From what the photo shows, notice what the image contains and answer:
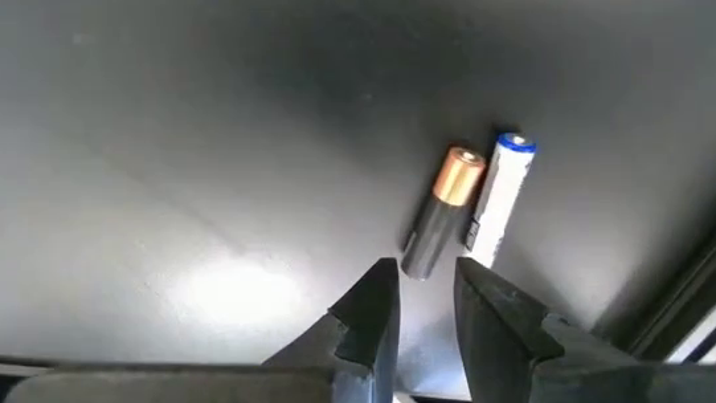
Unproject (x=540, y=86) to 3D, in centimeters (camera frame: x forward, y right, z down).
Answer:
(11.2, 4.9, -3.1)

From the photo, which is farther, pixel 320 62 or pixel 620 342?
pixel 620 342

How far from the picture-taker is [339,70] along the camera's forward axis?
0.355 ft

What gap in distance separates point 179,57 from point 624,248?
0.149 metres

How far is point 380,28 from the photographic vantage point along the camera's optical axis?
0.339 feet

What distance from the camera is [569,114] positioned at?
117 millimetres

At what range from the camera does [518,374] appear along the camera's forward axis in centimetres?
6.8

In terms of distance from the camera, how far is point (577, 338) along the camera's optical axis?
0.063 meters

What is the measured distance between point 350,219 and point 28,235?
96 millimetres

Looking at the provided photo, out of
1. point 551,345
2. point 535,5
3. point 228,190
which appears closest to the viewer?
point 551,345

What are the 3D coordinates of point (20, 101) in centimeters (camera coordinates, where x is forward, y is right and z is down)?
(11.1, -8.4, -2.5)

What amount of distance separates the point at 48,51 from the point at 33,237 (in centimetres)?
6.0

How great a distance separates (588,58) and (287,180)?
0.088 meters

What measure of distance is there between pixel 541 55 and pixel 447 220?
5.0 centimetres

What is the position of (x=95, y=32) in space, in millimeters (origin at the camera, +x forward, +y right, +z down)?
(102, -61, -39)

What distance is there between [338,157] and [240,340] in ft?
0.279

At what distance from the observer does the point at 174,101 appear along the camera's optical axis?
0.366 feet

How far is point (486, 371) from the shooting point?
0.083 meters

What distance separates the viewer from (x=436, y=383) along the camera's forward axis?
0.581 ft

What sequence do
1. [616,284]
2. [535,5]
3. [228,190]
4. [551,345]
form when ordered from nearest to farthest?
[551,345] < [535,5] < [228,190] < [616,284]

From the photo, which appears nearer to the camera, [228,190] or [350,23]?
[350,23]

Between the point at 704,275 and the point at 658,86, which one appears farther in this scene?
the point at 704,275

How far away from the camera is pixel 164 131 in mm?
116
